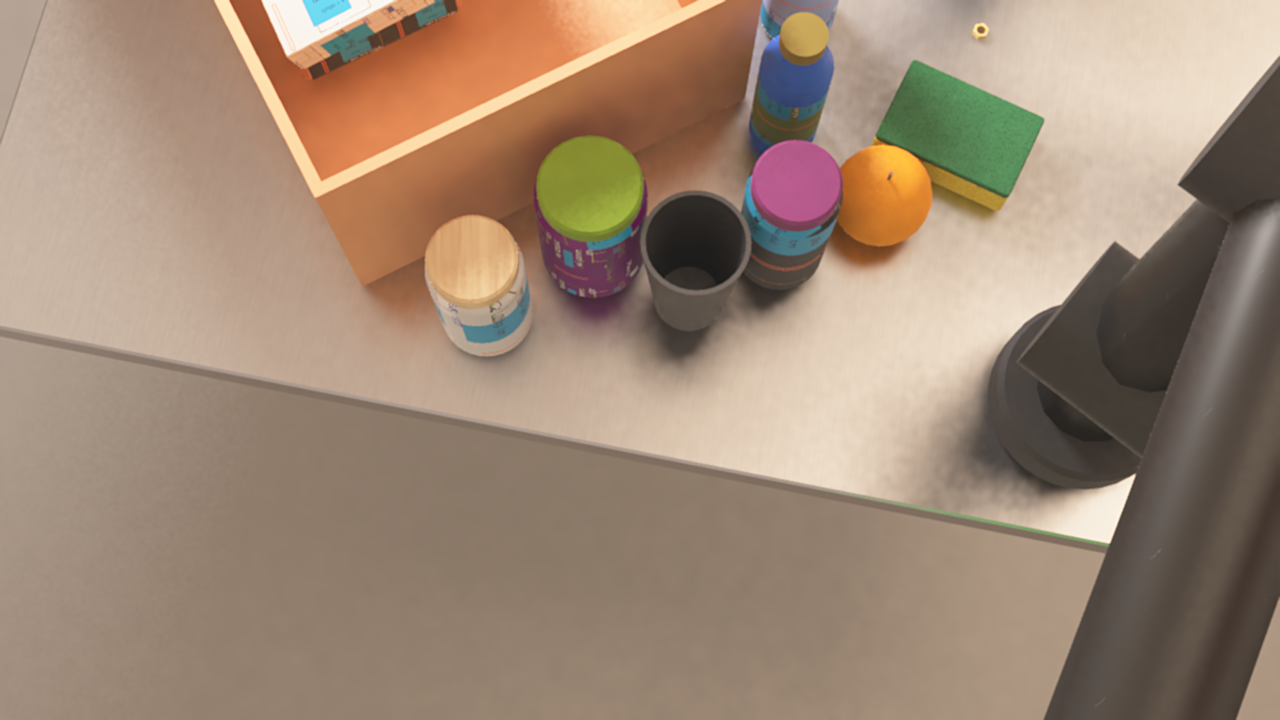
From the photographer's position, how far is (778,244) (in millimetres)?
990

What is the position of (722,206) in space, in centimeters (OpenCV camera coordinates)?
(5.1, -9.5, 98.2)

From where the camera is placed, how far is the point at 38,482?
186.8 centimetres

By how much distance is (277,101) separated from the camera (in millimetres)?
932

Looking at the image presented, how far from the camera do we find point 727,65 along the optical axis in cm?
104.8

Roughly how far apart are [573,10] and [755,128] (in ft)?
0.533

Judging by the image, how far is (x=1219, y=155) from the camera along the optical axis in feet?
2.235

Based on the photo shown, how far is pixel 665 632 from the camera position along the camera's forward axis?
1.830m

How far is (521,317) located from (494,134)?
128 mm

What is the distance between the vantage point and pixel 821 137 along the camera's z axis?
43.80 inches

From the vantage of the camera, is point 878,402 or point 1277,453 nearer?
point 1277,453

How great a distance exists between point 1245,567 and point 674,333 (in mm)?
501

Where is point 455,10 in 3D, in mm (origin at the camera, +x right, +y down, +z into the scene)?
(-129, -244, 1101)

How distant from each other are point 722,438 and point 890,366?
125 mm

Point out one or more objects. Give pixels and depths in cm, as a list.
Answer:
- sponge (960, 134): 108.0 cm

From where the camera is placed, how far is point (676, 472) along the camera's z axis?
1878 mm

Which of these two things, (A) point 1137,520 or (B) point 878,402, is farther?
(B) point 878,402

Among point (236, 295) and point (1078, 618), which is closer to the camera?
point (236, 295)
